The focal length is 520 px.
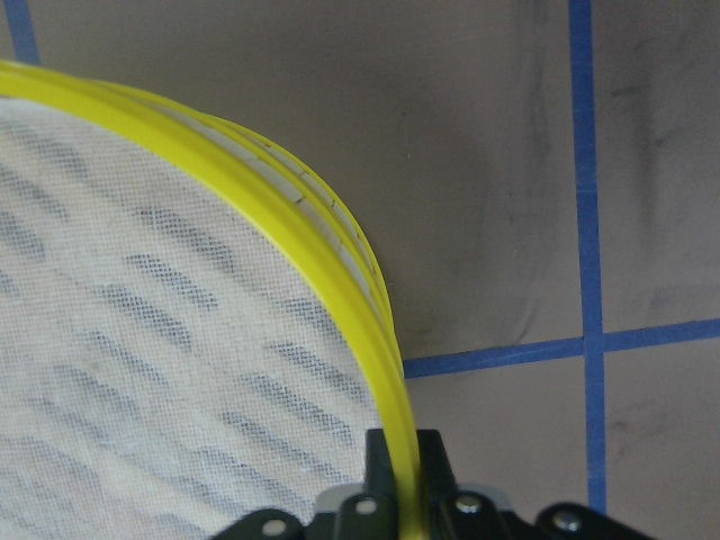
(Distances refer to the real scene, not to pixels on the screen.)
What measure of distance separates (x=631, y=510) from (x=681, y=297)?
119 millimetres

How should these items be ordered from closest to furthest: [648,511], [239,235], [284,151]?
[239,235], [284,151], [648,511]

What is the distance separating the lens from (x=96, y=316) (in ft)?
0.503

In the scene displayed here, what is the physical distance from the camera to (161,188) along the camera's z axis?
0.143m

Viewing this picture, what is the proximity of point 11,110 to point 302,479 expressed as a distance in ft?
0.432

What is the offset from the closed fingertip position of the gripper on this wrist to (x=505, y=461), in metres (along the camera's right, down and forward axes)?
(0.061, 0.041, 0.110)

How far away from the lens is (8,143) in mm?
140

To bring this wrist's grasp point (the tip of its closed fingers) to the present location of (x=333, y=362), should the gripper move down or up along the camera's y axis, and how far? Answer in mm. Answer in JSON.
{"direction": "up", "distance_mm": 31}

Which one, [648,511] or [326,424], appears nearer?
[326,424]

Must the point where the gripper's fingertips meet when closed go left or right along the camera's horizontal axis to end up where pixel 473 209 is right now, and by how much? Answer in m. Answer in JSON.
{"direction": "right", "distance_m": 0.039}

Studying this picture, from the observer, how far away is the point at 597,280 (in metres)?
0.252

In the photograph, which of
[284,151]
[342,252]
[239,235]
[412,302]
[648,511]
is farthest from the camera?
[648,511]

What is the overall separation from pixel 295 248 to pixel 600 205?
184 millimetres

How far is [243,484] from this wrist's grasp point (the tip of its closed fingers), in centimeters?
5.0

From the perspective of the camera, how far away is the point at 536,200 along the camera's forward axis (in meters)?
0.243

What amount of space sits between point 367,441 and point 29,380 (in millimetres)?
104

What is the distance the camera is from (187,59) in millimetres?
224

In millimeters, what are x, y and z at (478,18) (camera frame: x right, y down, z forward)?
(49, -108, 225)

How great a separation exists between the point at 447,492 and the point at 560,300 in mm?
157

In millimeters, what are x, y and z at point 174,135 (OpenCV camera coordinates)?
(-39, -27, 106)

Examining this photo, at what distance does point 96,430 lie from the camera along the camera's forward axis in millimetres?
162

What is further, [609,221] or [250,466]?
[609,221]

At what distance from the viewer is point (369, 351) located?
0.117 m

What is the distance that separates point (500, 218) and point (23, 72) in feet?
0.626

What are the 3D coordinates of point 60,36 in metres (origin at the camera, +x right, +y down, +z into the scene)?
(-0.131, -0.098, 0.221)

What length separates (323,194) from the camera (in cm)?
22.6

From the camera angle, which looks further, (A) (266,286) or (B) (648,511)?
(B) (648,511)
